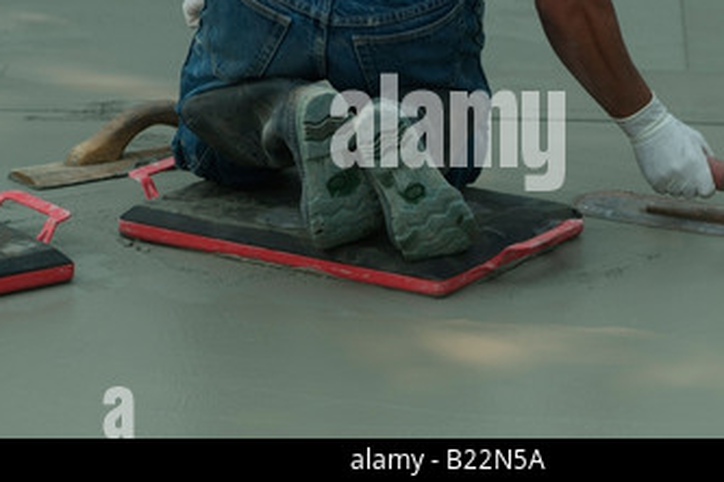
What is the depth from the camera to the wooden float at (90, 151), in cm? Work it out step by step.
Opposite edges: (9, 178), (174, 105)
Real span across the line of sight: about 39.9 cm
Apparent span = sqrt((174 - 9)^2 + (178 - 105)^2) = 180 px
Focal length: about 3280 px
Depth = focal length * real span / apparent span = 3280 * 39.9 / 180 = 727.1 cm
